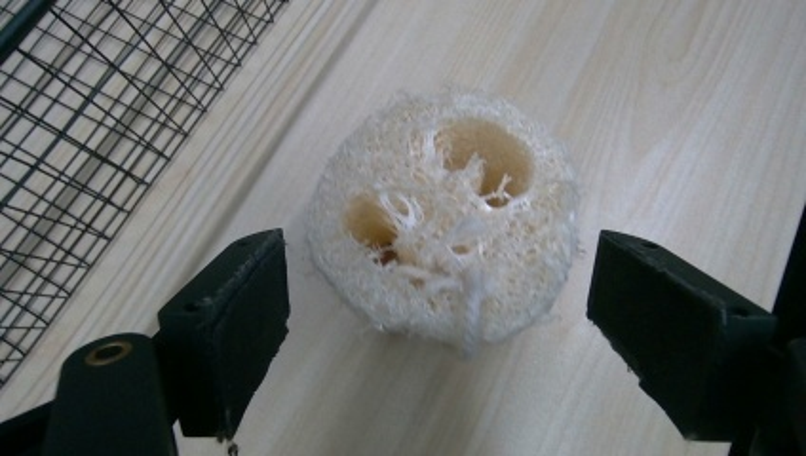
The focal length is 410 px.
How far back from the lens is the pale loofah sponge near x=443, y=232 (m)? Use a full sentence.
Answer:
In camera coordinates, the pale loofah sponge near x=443, y=232 has a depth of 0.089m.
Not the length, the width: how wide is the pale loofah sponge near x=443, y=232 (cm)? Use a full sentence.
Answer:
For the pale loofah sponge near x=443, y=232, the width is 5.9cm.
